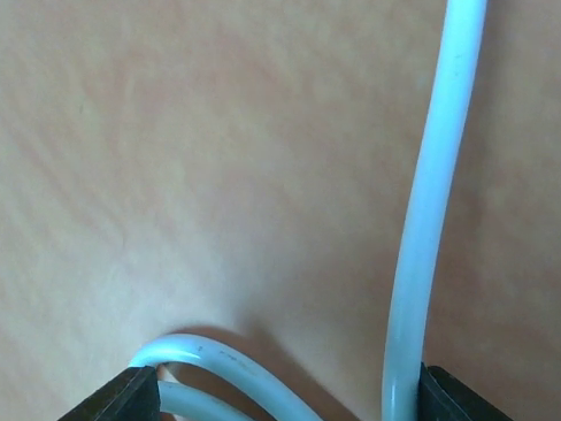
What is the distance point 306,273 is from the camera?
0.103m

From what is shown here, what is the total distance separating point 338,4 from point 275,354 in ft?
0.265

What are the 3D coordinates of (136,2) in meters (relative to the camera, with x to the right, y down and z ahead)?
(-0.037, -0.053, 0.118)

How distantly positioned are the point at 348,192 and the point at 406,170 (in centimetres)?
1.3

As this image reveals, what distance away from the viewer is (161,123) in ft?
0.379

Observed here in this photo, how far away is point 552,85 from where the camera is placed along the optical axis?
0.087m

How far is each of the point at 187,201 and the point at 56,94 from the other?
51 mm

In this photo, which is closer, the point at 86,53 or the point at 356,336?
the point at 356,336

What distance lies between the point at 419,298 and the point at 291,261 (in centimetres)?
3.1

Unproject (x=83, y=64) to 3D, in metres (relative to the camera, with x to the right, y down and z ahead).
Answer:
(-0.053, -0.039, 0.124)

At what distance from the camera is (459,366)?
0.092m

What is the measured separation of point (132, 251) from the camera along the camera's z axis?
0.119 meters

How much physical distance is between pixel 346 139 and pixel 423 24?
0.091 feet

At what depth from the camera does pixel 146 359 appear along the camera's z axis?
11.3cm

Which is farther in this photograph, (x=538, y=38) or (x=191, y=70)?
(x=191, y=70)

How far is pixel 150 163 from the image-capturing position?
117mm

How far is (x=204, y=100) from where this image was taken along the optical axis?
11.2 cm

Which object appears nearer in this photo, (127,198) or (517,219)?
(517,219)

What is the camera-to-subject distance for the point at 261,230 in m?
0.107

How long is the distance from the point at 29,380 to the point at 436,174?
128 millimetres

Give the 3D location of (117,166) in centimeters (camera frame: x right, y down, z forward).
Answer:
(-4.3, -1.2, 12.0)
